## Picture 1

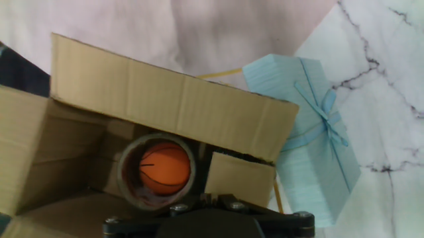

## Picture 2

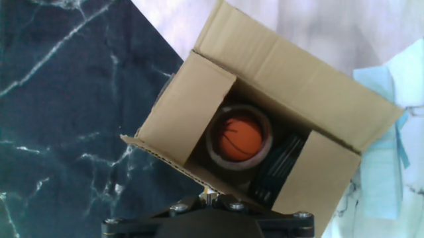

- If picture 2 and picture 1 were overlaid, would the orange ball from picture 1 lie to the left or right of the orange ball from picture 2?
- left
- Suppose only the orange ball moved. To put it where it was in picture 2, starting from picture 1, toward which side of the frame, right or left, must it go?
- right
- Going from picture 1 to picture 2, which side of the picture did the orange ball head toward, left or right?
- right
